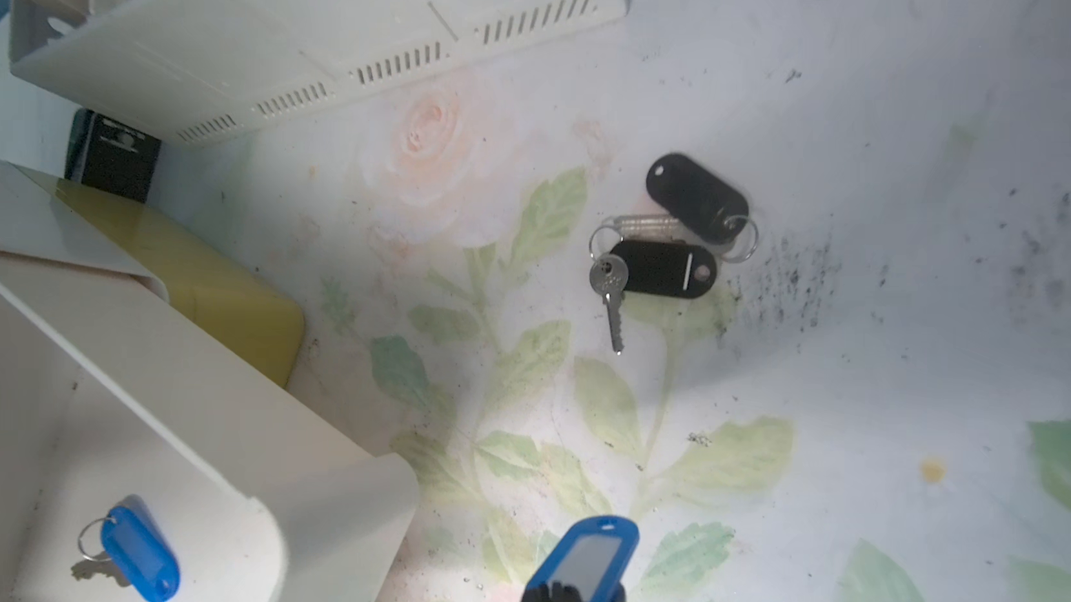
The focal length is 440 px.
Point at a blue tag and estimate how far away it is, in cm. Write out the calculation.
Position in the image: (141, 552)
Opposite edges: (112, 508), (168, 601)
Size in the image = √((168 − 112)² + (601 − 508)²) = 109 px
Physical size ≈ 4.9 cm
Distance = focal length × physical size ÷ size in the image = 440 × 4.9 ÷ 109 = 19.8 cm
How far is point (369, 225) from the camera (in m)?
0.259
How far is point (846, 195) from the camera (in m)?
0.173
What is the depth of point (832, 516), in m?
0.172
